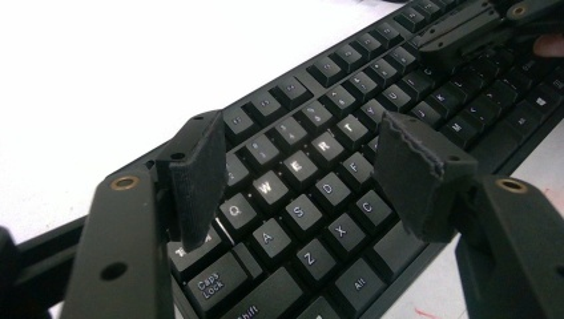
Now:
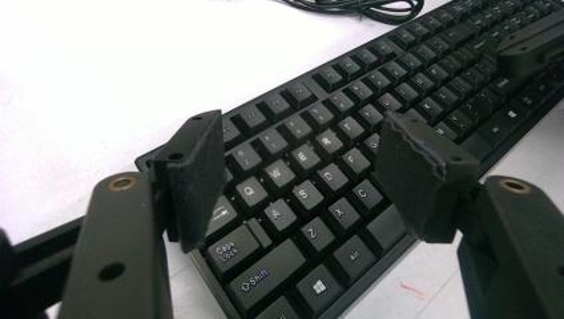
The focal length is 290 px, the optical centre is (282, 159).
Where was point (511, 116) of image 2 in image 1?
[540, 104]
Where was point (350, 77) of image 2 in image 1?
[350, 68]
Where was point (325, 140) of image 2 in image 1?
[322, 144]
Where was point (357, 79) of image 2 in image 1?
[358, 69]
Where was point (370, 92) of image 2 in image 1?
[374, 84]
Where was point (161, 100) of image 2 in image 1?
[138, 104]
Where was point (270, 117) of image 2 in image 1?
[259, 120]
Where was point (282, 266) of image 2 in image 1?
[275, 301]
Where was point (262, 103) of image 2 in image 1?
[249, 103]
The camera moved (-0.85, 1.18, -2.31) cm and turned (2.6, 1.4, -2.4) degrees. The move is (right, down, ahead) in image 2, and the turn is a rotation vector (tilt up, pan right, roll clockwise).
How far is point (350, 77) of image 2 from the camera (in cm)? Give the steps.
Same point in image 1: (350, 68)
Lens distortion: small
Without the rotation = (350, 68) rotated by (-2.6, -1.4, 2.4) degrees = (345, 85)
Shift in y = 85 - 77 = 8 px, too small to triangulate
Depth ~ 20.6 cm
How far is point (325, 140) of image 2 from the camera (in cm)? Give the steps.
Same point in image 1: (322, 144)
Lens distortion: small
Without the rotation = (322, 144) rotated by (-2.6, -1.4, 2.4) degrees = (315, 159)
Shift in y = 159 - 140 = 19 px
Pixels from centre = 159 - 159 = 0 px
Depth = (focal length * move down - pixels from centre * move ahead) / shift = (290 * 1.18 - 0 * (-2.31)) / 19 = (342.2 - 0) / 19 = 342.2 / 19 = 18.0 cm
